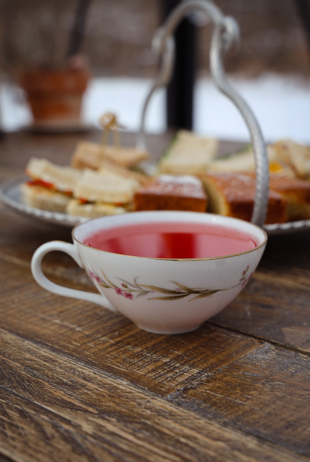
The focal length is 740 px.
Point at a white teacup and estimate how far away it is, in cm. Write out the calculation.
Position in the image: (157, 275)
Endpoints: (31, 268), (249, 275)
Apparent size = sqrt((249 - 31)^2 + (275 - 268)^2) = 218 px
Real size: about 10.7 cm
Depth = focal length * real size / apparent size = 740 * 10.7 / 218 = 36.3 cm
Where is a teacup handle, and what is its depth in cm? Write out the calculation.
Position in the image: (56, 287)
Endpoints: (36, 250), (116, 311)
Apparent size = sqrt((116 - 36)^2 + (311 - 250)^2) = 101 px
Real size: about 5.3 cm
Depth = focal length * real size / apparent size = 740 * 5.3 / 101 = 38.8 cm
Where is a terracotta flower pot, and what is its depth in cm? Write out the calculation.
Position in the image: (54, 93)
Endpoints: (26, 91), (82, 94)
Apparent size = sqrt((82 - 26)^2 + (94 - 91)^2) = 56 px
Real size: about 10.2 cm
Depth = focal length * real size / apparent size = 740 * 10.2 / 56 = 134.8 cm
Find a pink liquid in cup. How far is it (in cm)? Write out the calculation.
Position in the image: (172, 241)
Endpoints: (85, 239), (257, 242)
Apparent size = sqrt((257 - 85)^2 + (242 - 239)^2) = 172 px
Real size: about 9.3 cm
Depth = focal length * real size / apparent size = 740 * 9.3 / 172 = 40.0 cm
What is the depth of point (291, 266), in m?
0.484
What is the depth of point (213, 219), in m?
0.413
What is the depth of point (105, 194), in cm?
53.4
